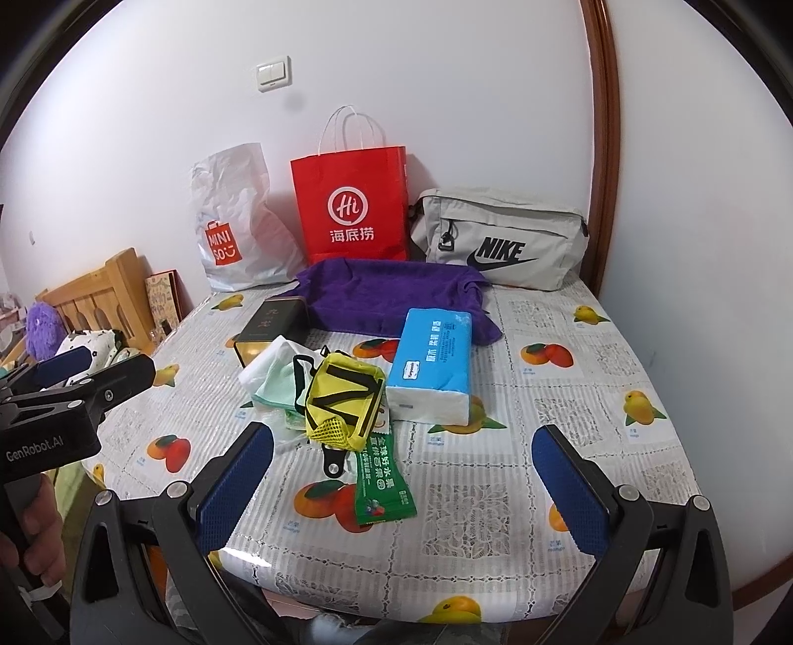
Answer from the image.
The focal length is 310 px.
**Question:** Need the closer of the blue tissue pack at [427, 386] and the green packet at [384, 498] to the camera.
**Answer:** green packet

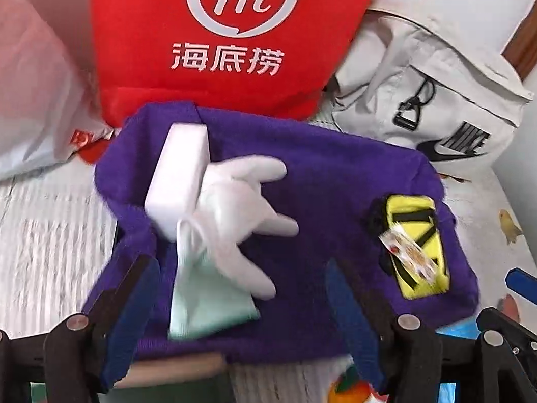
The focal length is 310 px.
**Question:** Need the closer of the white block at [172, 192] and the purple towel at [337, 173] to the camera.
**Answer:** white block

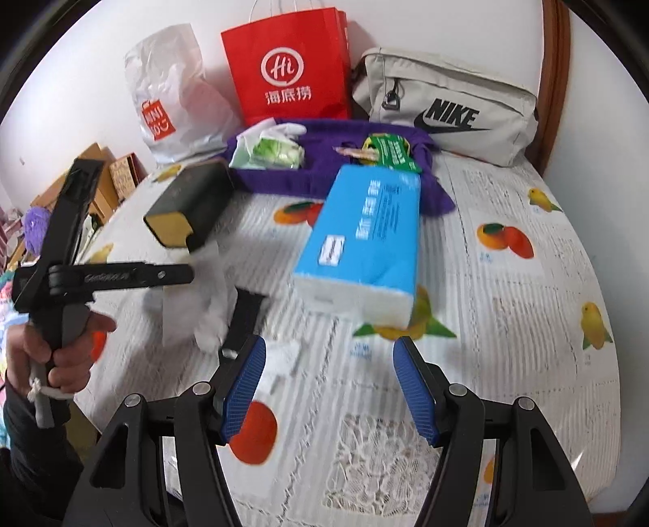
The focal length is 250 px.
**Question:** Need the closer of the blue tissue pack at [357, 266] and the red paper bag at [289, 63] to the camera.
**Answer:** blue tissue pack

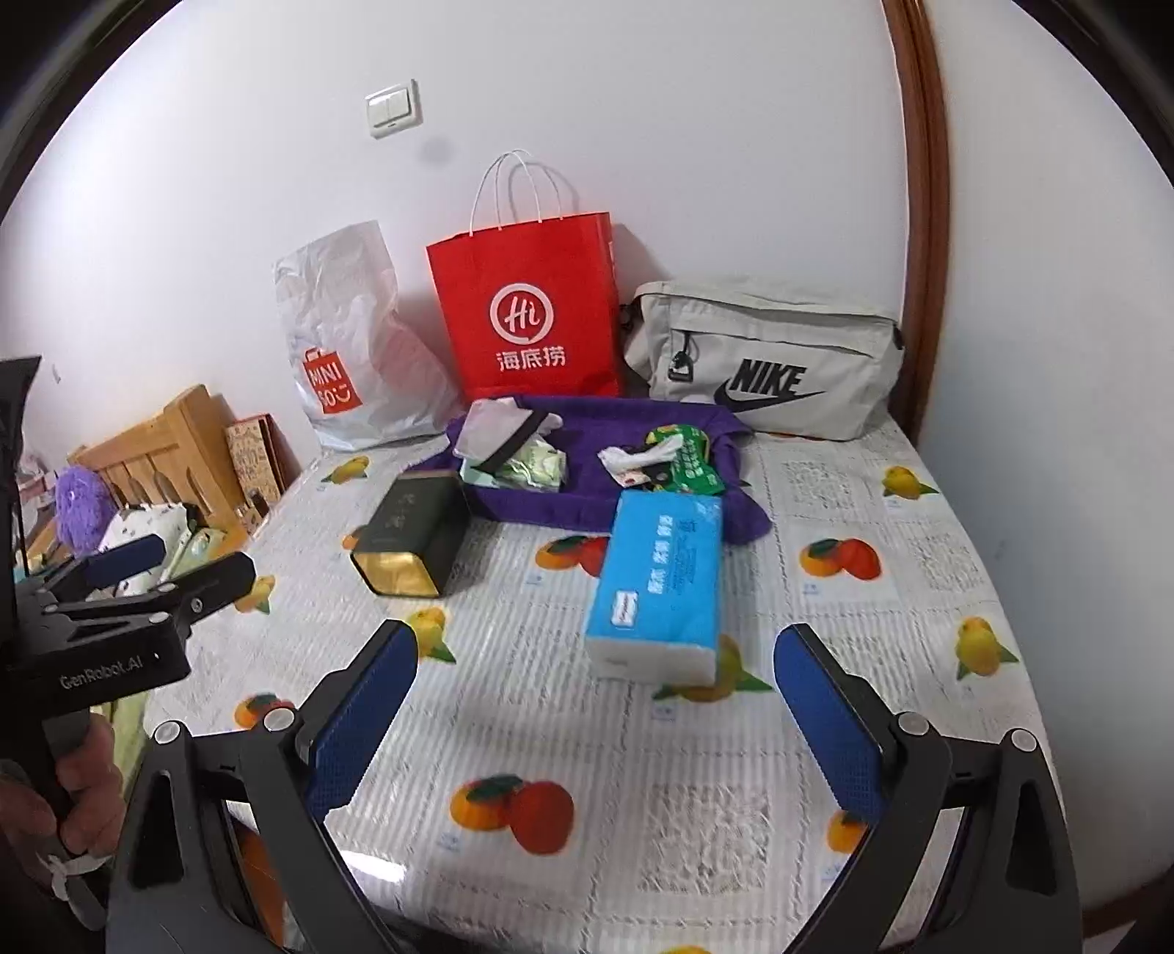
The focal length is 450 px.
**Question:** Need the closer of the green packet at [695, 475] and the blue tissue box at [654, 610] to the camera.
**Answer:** blue tissue box

